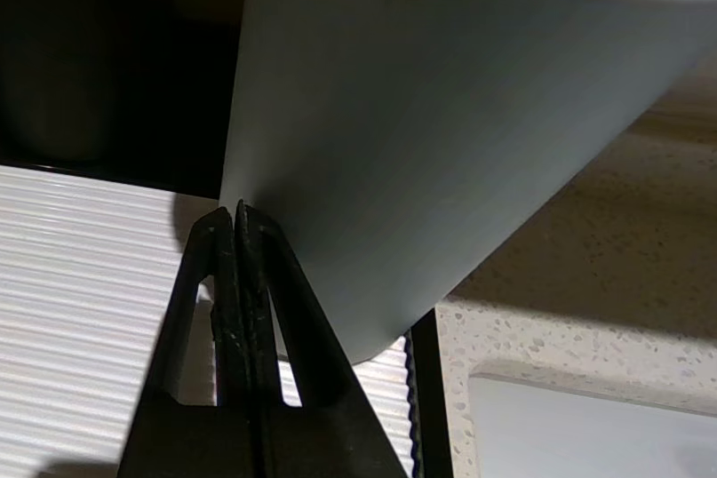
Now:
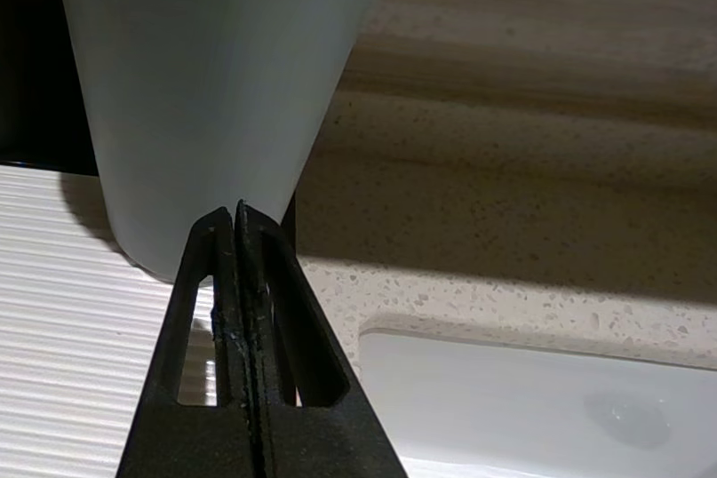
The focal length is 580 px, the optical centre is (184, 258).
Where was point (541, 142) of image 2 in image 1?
[670, 173]
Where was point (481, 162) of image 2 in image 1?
[596, 191]
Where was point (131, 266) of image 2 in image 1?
hidden
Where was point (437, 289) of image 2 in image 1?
[553, 333]
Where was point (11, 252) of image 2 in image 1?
[107, 282]
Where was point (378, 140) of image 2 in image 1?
hidden
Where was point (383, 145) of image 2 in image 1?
hidden
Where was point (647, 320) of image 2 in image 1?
out of view
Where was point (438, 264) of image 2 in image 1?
[553, 305]
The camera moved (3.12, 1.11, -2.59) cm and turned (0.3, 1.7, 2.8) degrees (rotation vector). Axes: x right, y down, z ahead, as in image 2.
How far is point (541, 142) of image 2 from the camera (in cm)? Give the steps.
In image 1: (670, 173)
Lens distortion: too large to triangulate
Estimated depth ~ 30.7 cm
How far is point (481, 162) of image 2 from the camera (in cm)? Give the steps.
In image 1: (596, 191)
Lens distortion: small
Without the rotation = (596, 191) rotated by (-0.3, -1.7, -2.8) degrees = (567, 176)
Disparity in x = 567 - 481 = 86 px
Pixels from centre = 567 - 184 = 383 px
Depth = (focal length * move right - pixels from centre * move ahead) / disparity = (580 * 3.12 - 383 * (-2.59)) / 86 = (1809.6 - (-991.97)) / 86 = 2801.57 / 86 = 32.6 cm
